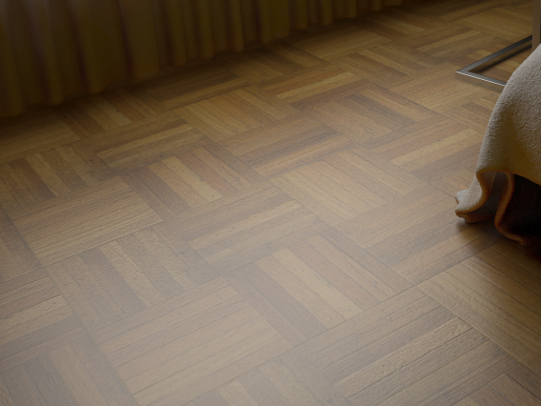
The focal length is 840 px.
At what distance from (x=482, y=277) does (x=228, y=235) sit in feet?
1.72

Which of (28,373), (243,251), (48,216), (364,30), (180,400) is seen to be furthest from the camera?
(364,30)

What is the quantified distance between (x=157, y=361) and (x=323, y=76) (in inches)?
48.1

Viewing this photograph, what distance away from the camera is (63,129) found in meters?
2.30

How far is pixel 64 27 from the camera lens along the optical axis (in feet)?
7.62

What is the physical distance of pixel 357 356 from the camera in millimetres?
1405

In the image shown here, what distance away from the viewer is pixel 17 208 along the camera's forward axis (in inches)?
76.8

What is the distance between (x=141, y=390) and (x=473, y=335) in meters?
0.54

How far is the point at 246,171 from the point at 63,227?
1.39ft

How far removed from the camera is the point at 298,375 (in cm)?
138

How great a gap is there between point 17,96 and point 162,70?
0.49 metres

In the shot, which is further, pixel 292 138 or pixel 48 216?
pixel 292 138

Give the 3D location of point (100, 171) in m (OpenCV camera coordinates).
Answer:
(-0.41, -0.08, 2.07)

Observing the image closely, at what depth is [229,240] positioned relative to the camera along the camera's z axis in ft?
5.72

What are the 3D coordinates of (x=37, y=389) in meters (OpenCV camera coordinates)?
(-0.37, 0.29, 1.43)

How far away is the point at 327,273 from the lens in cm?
161

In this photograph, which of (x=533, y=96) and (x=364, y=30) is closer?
(x=533, y=96)

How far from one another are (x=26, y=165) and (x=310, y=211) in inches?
30.3

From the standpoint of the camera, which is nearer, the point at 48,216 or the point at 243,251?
the point at 243,251

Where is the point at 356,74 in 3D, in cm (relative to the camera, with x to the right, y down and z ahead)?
(25, -37, 243)

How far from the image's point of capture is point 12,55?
88.4 inches

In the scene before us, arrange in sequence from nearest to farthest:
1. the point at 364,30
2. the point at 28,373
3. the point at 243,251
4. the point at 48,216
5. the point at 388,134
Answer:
the point at 28,373 → the point at 243,251 → the point at 48,216 → the point at 388,134 → the point at 364,30

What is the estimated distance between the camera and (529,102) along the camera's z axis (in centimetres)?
142
